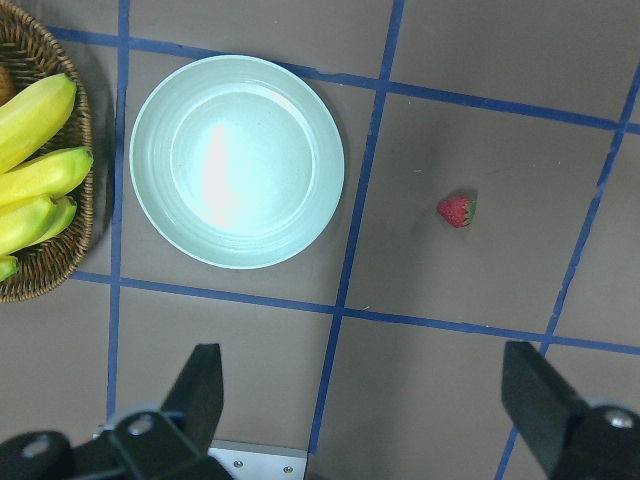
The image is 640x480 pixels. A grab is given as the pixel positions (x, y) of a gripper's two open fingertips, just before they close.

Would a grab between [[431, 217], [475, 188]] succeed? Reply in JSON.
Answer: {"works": true}

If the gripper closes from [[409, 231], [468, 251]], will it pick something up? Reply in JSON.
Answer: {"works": false, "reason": "misses"}

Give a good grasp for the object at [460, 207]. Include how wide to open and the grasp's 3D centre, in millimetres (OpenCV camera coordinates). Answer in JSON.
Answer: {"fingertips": [[434, 222], [477, 191]], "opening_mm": 51, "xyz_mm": [127, -31, 465]}

